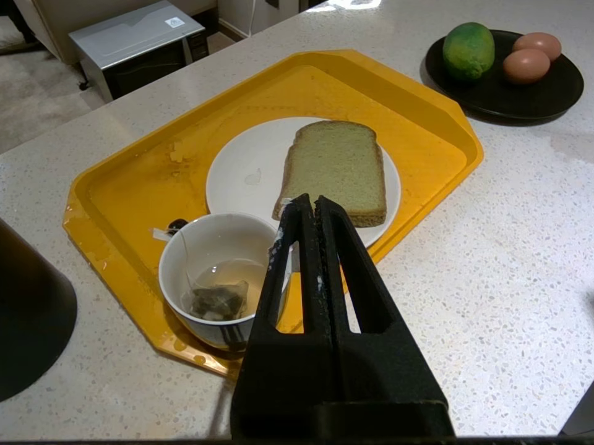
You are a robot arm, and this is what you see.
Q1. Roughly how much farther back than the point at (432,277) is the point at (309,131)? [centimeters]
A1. 7.7 cm.

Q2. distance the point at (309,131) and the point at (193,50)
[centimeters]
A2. 152.7 cm.

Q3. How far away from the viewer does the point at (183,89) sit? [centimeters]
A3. 54.4 cm.

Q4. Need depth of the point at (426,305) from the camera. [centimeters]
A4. 36.7 cm.

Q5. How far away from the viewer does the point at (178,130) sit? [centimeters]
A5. 48.7 cm.

